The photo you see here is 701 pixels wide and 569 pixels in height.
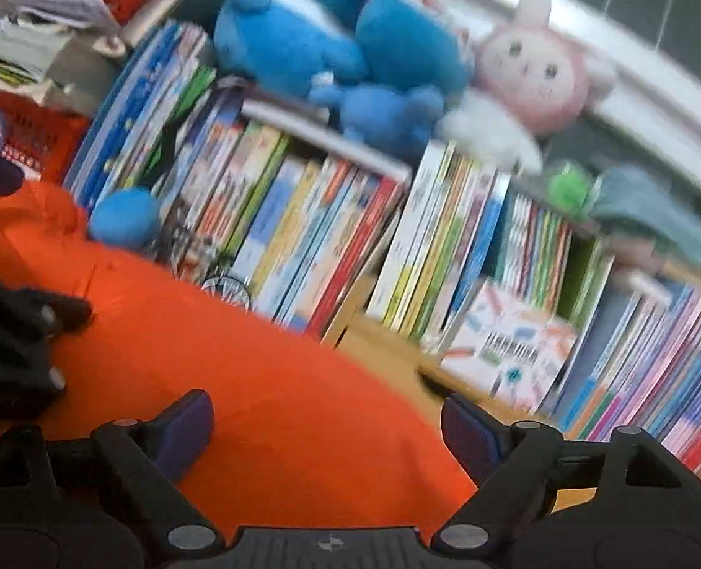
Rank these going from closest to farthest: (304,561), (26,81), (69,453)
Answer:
(304,561) → (69,453) → (26,81)

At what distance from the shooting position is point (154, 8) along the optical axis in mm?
421

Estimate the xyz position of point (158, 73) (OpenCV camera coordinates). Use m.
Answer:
(-0.206, -0.230, 0.438)

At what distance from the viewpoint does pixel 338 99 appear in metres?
0.448

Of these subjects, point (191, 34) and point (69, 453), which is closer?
point (69, 453)

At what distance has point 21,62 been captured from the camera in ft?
1.241

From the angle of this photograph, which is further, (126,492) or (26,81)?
(26,81)

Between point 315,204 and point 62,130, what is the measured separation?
29.5 centimetres

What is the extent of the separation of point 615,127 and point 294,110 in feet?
1.459

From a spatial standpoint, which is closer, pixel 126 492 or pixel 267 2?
pixel 126 492

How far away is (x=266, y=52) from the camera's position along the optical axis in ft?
1.441

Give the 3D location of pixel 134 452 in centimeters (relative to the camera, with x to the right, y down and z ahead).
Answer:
(-4.0, 3.1, 7.6)

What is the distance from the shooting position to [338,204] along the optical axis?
1.472ft

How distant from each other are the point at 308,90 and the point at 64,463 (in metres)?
0.443

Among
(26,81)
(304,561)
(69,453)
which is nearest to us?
(304,561)

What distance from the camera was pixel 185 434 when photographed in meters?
0.110

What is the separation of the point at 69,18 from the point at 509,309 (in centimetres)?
57.4

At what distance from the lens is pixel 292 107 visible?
1.445ft

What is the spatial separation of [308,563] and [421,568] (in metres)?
0.014

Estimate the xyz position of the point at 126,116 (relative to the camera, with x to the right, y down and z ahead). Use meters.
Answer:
(-0.238, -0.182, 0.435)

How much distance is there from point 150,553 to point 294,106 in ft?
1.463

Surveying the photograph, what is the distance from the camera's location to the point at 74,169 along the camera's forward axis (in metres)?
0.415

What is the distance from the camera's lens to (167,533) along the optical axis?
0.177ft
